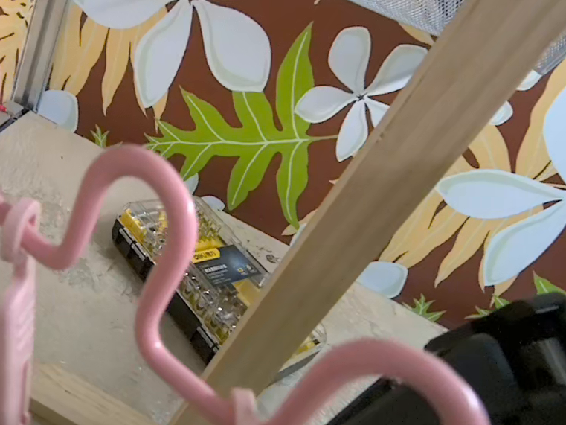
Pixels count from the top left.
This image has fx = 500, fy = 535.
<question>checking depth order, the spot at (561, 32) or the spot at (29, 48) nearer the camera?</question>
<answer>the spot at (561, 32)</answer>
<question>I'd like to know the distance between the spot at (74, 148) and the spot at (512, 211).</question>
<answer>541 millimeters</answer>
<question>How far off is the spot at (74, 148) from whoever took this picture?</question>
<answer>549 millimeters</answer>
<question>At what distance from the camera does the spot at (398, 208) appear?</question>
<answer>212 millimeters</answer>
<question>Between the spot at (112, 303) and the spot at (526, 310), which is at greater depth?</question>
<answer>the spot at (112, 303)</answer>
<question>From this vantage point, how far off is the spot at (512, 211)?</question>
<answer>717 millimeters</answer>
